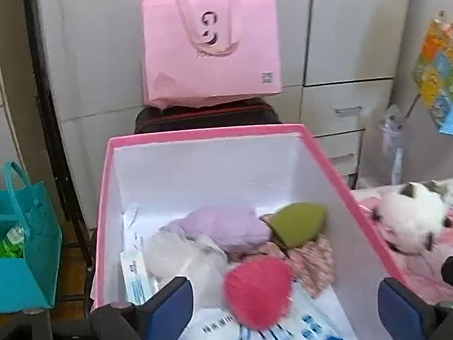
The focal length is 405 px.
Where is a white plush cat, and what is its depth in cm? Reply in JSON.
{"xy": [412, 214], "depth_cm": 40.7}
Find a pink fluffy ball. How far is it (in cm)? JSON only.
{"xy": [258, 290], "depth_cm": 31.1}
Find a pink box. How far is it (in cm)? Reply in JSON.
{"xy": [333, 176], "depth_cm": 35.9}
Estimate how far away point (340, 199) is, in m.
0.347
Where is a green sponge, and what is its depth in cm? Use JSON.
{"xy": [297, 223], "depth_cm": 37.4}
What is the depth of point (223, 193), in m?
0.443
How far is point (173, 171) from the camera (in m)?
0.409
